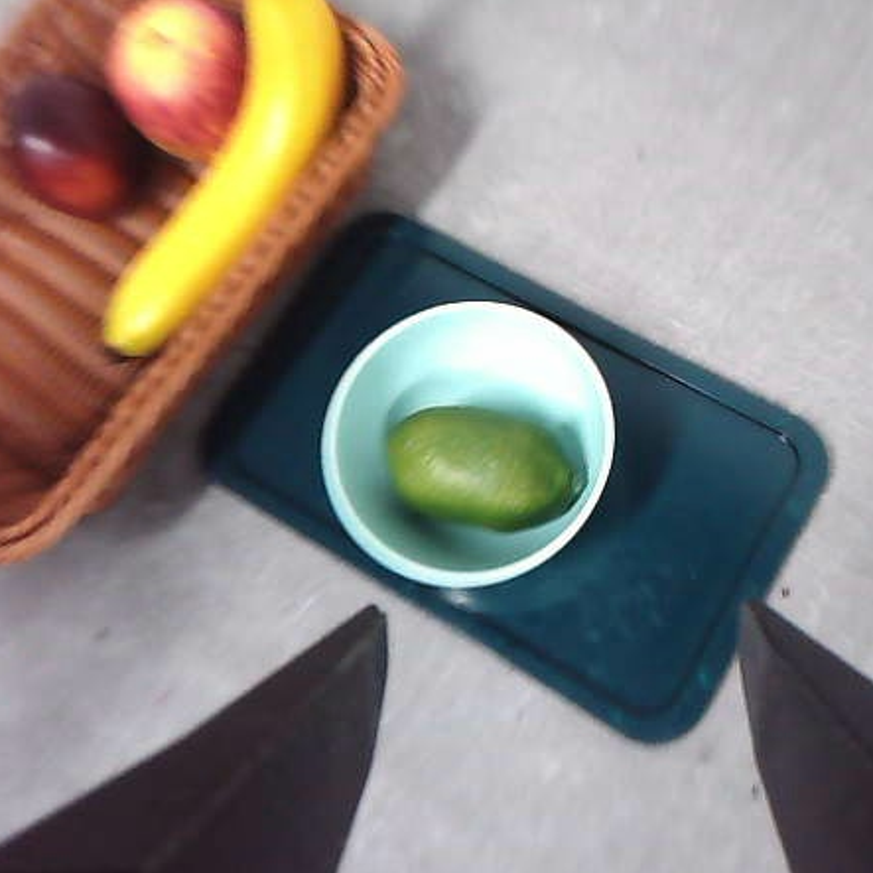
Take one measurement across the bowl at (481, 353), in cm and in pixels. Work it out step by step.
Actual size ≈ 12.2 cm
Edges: (362, 549), (572, 338)
Apparent size = √((572 - 362)² + (549 - 338)²) = 298 px
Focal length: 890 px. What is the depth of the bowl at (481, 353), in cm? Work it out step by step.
Depth = focal length × actual size / apparent size = 890 × 12.2 / 298 = 36.4 cm
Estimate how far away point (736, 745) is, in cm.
37.6
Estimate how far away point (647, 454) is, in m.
0.412
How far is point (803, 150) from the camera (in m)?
0.452
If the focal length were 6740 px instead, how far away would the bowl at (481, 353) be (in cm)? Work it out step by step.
Depth = focal length × actual size / apparent size = 6740 × 12.2 / 298 = 275.9 cm
